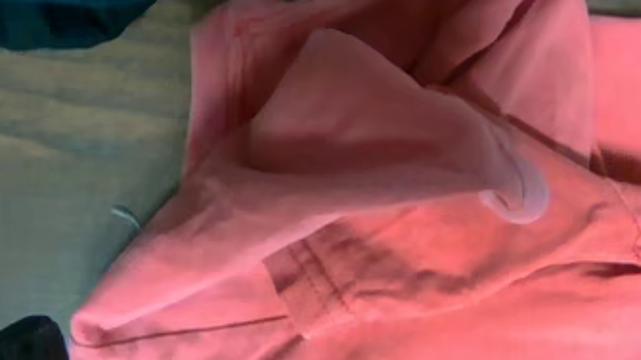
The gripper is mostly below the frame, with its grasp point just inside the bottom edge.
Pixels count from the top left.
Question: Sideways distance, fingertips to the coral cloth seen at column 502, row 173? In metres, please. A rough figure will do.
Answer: Right by 0.04 m.

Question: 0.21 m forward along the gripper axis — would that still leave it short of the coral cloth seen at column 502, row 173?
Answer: No.

